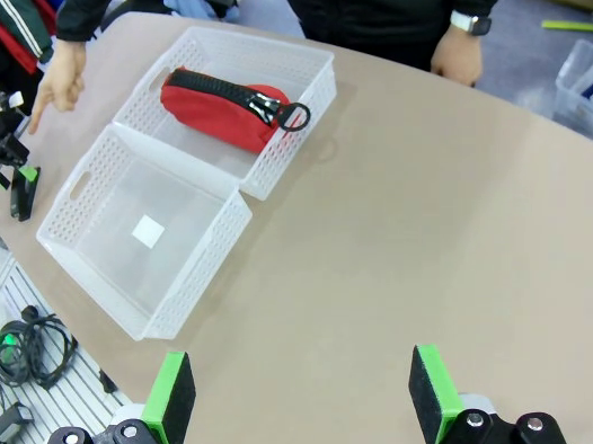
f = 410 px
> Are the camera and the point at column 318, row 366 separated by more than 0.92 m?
No.
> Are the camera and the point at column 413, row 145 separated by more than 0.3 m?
Yes.
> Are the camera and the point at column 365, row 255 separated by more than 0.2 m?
Yes.
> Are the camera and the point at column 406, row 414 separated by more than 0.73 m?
No.
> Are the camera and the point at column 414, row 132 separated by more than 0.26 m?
Yes.
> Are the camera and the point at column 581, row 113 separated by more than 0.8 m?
Yes.
